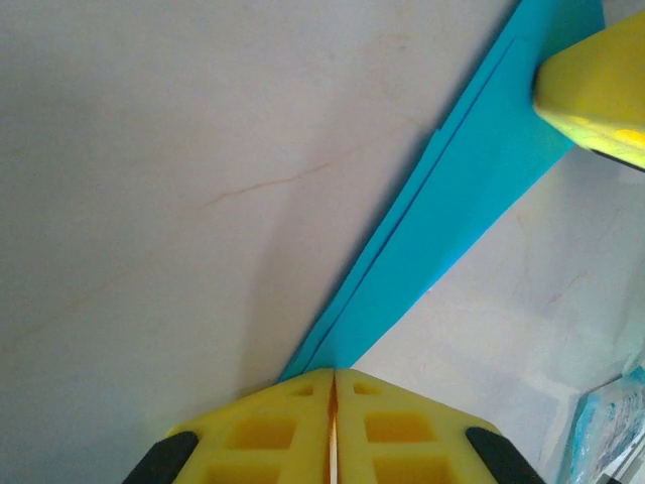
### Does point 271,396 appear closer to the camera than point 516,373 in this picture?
yes

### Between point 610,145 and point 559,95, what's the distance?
about 2.6 centimeters

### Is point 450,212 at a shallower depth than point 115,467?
no

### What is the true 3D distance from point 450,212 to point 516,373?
about 10.4 centimeters

